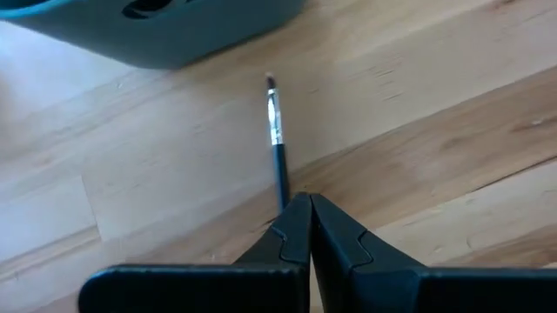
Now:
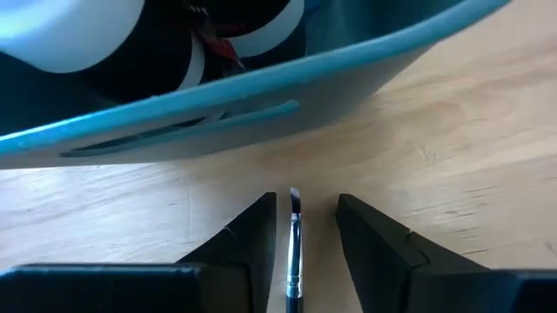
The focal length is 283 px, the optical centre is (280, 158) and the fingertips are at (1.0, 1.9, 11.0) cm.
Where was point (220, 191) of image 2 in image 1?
[211, 94]
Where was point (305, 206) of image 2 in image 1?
[278, 84]
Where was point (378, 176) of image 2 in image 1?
[325, 56]
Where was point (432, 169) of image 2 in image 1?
[364, 44]
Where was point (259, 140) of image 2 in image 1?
[237, 40]
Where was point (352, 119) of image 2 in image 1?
[301, 21]
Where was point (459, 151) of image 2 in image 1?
[383, 27]
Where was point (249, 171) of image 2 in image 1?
[230, 71]
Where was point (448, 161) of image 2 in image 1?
[375, 36]
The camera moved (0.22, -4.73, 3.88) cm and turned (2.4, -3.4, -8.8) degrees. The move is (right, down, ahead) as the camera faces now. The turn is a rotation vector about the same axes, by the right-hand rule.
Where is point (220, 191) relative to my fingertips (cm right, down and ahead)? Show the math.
Same point in image 1: (211, 94)
Lens distortion: small
Without the rotation = (211, 94) rotated by (-2.4, 3.4, 8.8) degrees = (238, 99)
Parallax in y = 99 - 191 = -92 px
Pixels from centre = 99 - 158 = -59 px
Depth = (focal length × move down - pixels from centre × move ahead) / parallax = (283 × (-4.73) - (-59) × 3.88) / (-92) = (-1338.59 - (-228.92)) / (-92) = -1109.67 / (-92) = 12.1 cm
Right of the camera = (x - centre x) × depth / focal length = (220 - 280) × 12.1 / 283 = -2.6 cm
Down from the camera = (y - centre y) × depth / focal length = (191 - 158) × 12.1 / 283 = 1.4 cm
Offset = (right, down, depth) - fingertips = (-2.6, 1.4, 12.1) - (1.0, 1.9, 11.0) = (-3.6, -0.5, 1.1) cm
Is that point where the fingertips would close? maybe
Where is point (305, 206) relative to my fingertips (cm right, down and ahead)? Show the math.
Same point in image 1: (278, 84)
Lens distortion: small
Without the rotation = (278, 84) rotated by (-2.4, 3.4, 8.8) degrees = (305, 98)
Parallax in y = 98 - 206 = -108 px
Pixels from centre = 98 - 158 = -60 px
Depth = (focal length × move down - pixels from centre × move ahead) / parallax = (283 × (-4.73) - (-60) × 3.88) / (-108) = (-1338.59 - (-232.8)) / (-108) = -1105.79 / (-108) = 10.2 cm
Right of the camera = (x - centre x) × depth / focal length = (305 - 280) × 10.2 / 283 = 0.9 cm
Down from the camera = (y - centre y) × depth / focal length = (206 - 158) × 10.2 / 283 = 1.7 cm
Offset = (right, down, depth) - fingertips = (0.9, 1.7, 10.2) - (1.0, 1.9, 11.0) = (-0.1, -0.2, -0.8) cm
Is that point where the fingertips would close? yes
